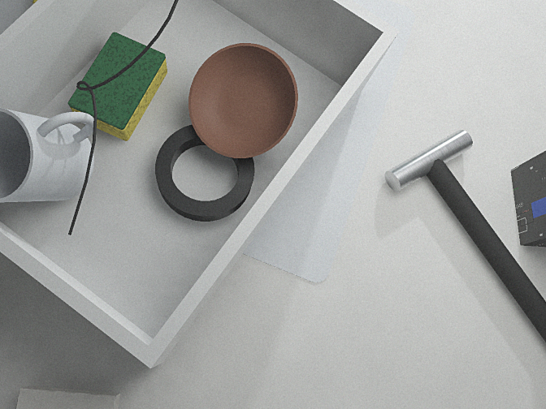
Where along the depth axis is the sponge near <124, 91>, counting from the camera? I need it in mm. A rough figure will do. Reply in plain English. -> From the lens, the sponge near <124, 91> is about 513 mm away.
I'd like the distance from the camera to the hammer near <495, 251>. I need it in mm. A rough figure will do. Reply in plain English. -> From the lens, the hammer near <495, 251> is about 541 mm away.
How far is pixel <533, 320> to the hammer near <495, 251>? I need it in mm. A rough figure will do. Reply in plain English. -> The Euclidean distance from pixel <533, 320> to the hammer near <495, 251> measures 84 mm.
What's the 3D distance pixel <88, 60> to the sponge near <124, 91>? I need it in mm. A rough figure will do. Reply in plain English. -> The straight-line distance between pixel <88, 60> and the sponge near <124, 91> is 86 mm.
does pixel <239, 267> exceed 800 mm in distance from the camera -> No.
